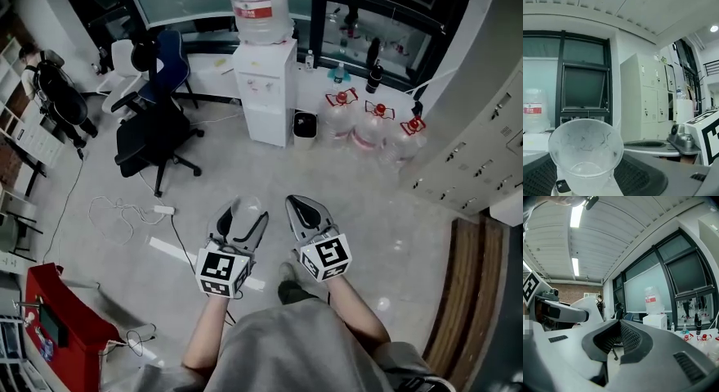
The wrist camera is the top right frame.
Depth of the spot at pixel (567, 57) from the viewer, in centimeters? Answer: About 148.9 cm.
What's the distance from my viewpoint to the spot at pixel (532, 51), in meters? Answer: About 1.116 m.
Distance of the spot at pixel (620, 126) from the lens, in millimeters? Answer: About 1458 mm.
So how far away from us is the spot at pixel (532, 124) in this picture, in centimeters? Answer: About 56.8 cm.
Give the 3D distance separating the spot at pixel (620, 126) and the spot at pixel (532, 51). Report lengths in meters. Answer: About 2.006 m.
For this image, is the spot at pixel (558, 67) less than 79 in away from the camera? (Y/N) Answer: Y.
